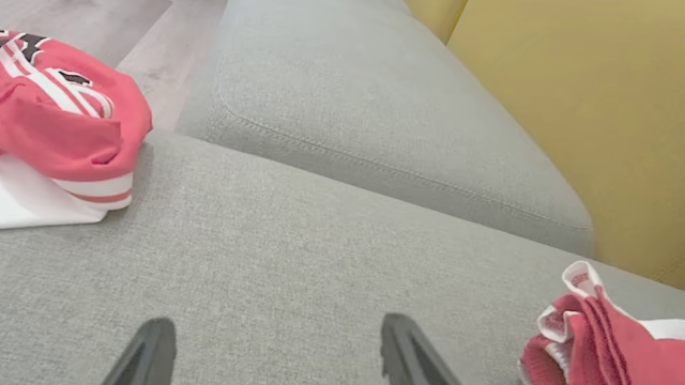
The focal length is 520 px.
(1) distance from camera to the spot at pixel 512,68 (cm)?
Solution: 122.6 cm
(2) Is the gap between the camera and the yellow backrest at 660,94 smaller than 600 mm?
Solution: nope
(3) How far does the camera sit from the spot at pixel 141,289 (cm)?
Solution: 24.0 cm
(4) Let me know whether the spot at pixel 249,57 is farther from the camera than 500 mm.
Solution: yep
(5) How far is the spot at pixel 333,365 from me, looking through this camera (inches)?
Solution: 9.6 in
